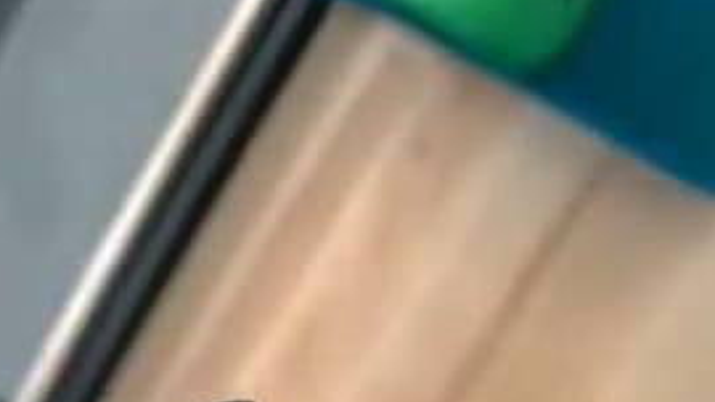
depth order pixel (x=125, y=334) vs pixel (x=496, y=112) - farther:
pixel (x=125, y=334)
nearer of pixel (x=154, y=46) and pixel (x=557, y=33):
pixel (x=557, y=33)
depth to pixel (x=703, y=189):
12.0 inches
